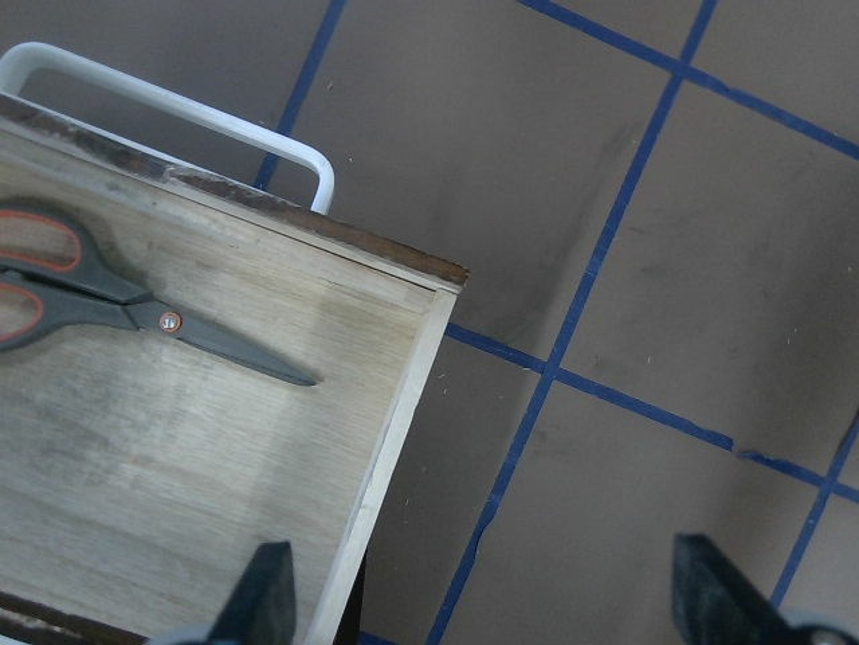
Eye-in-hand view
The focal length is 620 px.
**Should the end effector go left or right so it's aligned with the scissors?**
left

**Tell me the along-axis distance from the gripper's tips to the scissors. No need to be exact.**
roughly 159 millimetres

